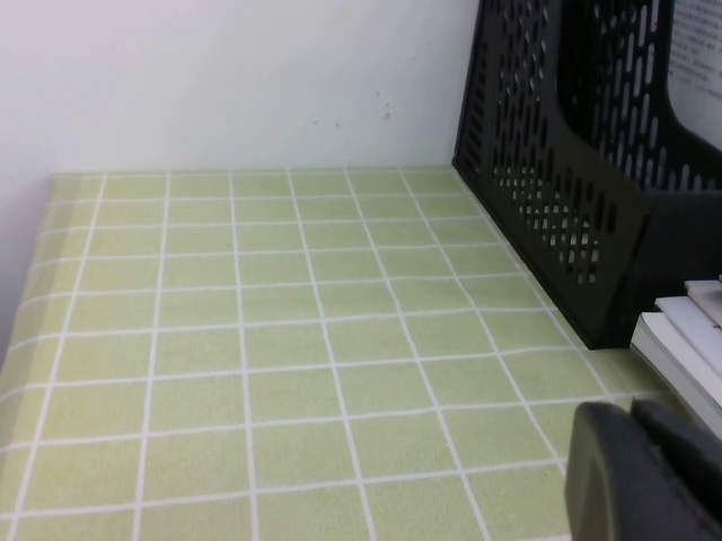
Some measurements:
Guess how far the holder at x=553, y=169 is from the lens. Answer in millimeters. The depth is 472 mm.
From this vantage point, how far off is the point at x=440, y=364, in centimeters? Approximately 41.6 cm.
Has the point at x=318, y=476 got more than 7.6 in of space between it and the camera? yep
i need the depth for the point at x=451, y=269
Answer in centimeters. I'd say 50.5 cm.
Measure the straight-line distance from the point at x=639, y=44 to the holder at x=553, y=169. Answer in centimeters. It comes to 11.4 cm.
